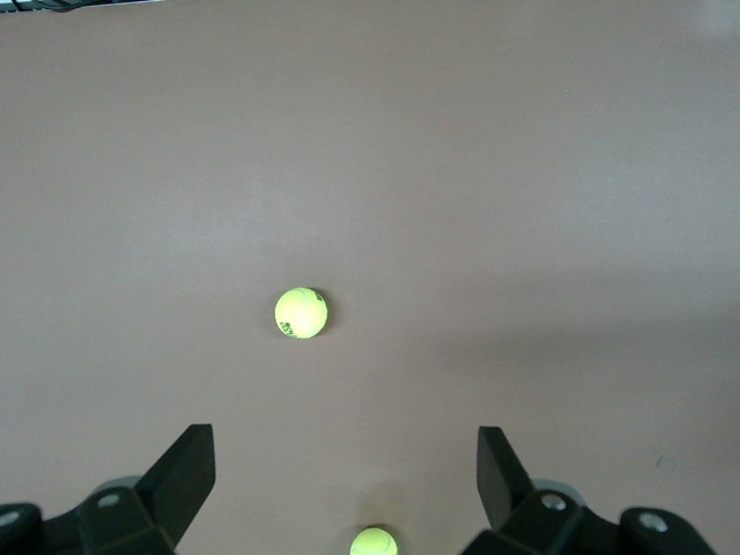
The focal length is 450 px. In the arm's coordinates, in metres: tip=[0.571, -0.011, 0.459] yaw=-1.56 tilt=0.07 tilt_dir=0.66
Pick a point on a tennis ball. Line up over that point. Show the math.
Tennis ball: at (302, 311)
Spot straight below the gripper: (380, 314)
Offset right in the image ≈ -0.099 m
Offset up in the image ≈ 0.012 m
Image right, in the arm's axes = (cos(yaw), sin(yaw)) = (cos(-1.56), sin(-1.56)) = (0.011, -1.000)
Image up, in the arm's axes = (-sin(yaw), cos(yaw)) = (1.000, 0.011)
Move = offset right × image right + offset up × image up = -0.099 × (0.011, -1.000) + 0.012 × (1.000, 0.011) = (0.011, 0.099) m
Target = tip + move = (0.571, -0.011) + (0.011, 0.099) = (0.582, 0.088) m
Length of the move = √(0.011² + 0.099²) = 0.100 m
Lined up before moving (within 0.02 m)? 0.100 ≥ 0.02, so no
